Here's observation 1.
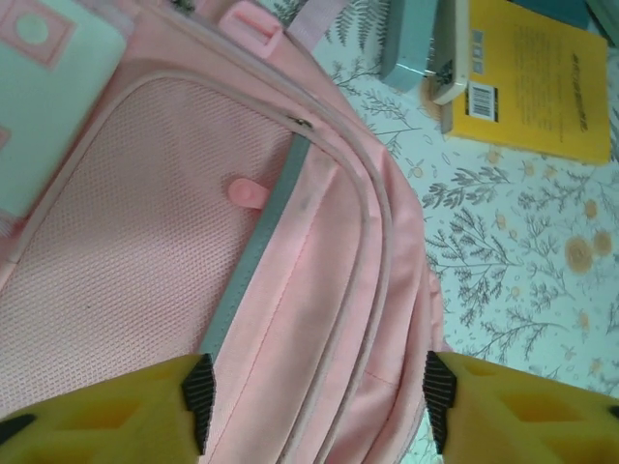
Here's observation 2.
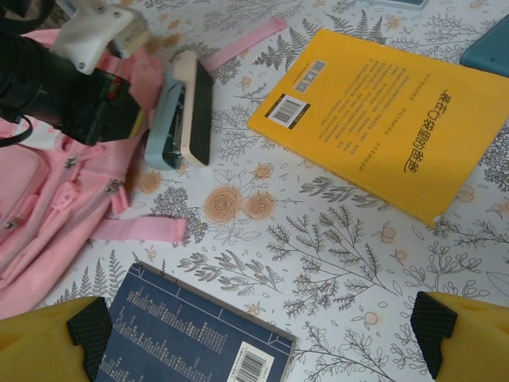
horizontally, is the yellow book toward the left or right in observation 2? Right.
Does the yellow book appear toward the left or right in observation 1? Right.
